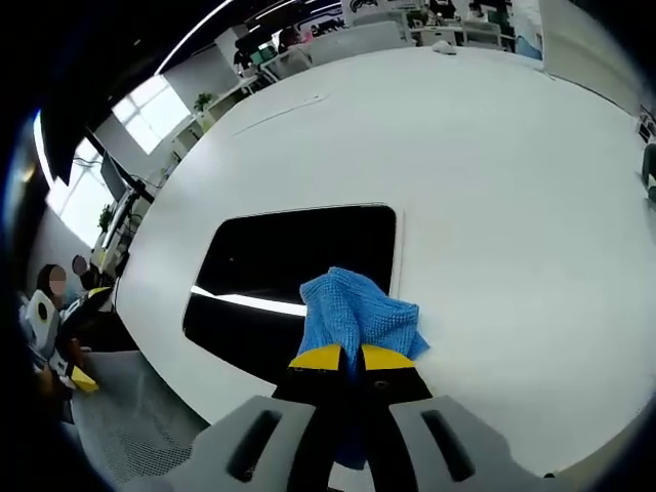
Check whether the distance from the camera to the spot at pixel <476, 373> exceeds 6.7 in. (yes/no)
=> No
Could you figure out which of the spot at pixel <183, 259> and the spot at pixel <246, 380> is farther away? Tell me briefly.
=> That's the spot at pixel <183, 259>.
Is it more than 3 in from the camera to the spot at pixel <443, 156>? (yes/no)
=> Yes
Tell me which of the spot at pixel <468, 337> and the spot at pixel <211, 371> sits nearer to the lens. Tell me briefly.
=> The spot at pixel <468, 337>, it seems.
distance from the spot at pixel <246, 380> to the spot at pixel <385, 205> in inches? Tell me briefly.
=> They're about 7.6 in apart.
